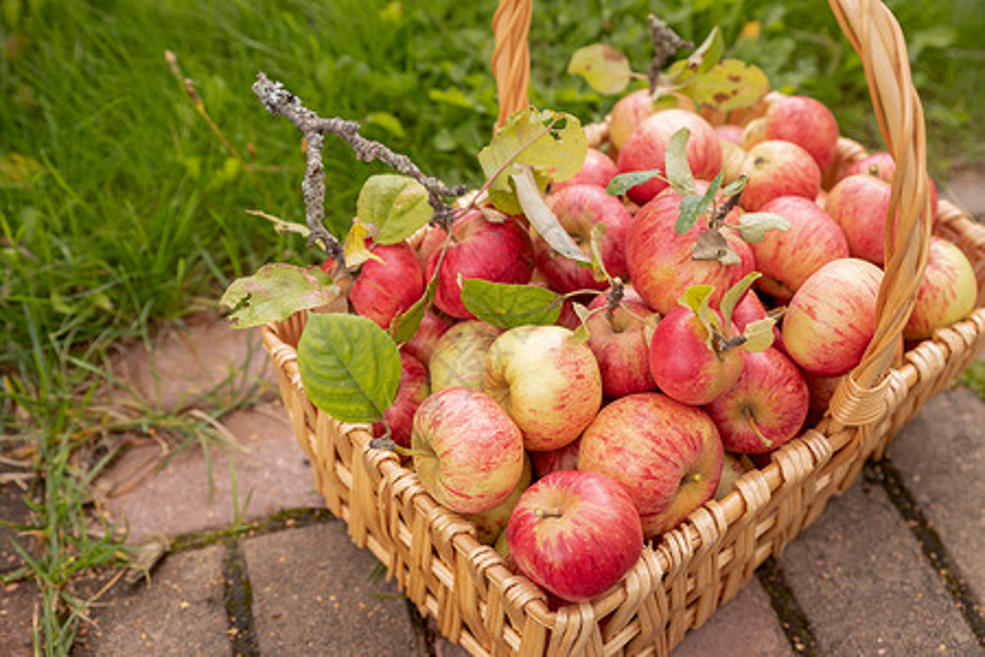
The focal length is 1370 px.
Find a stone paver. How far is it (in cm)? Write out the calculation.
Position in the image: (191, 485)
Edge pixels: (108, 509), (303, 456)
Size in the image = √((303 − 108)² + (509 − 456)²) = 202 px
Real size ≈ 12.8 cm
Depth = focal length × real size / size in the image = 1370 × 12.8 / 202 = 86.8 cm
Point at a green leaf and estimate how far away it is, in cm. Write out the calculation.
Position in the image: (276, 294)
Edge pixels: (219, 303), (331, 283)
Size in the image = √((331 − 219)² + (303 − 283)²) = 114 px
Real size ≈ 5.8 cm
Depth = focal length × real size / size in the image = 1370 × 5.8 / 114 = 69.7 cm
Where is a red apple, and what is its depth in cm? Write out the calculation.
Position in the image: (655, 456)
Edge pixels: (600, 412), (710, 498)
Size in the image = √((710 − 600)² + (498 − 412)²) = 140 px
Real size ≈ 6.9 cm
Depth = focal length × real size / size in the image = 1370 × 6.9 / 140 = 67.5 cm
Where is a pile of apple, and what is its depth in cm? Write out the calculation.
Position in the image: (640, 338)
Edge pixels: (421, 474), (889, 185)
Size in the image = √((889 − 421)² + (474 − 185)²) = 550 px
Real size ≈ 28.6 cm
Depth = focal length × real size / size in the image = 1370 × 28.6 / 550 = 71.2 cm
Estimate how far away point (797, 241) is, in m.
0.761
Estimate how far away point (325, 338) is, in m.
0.641
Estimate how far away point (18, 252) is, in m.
0.936
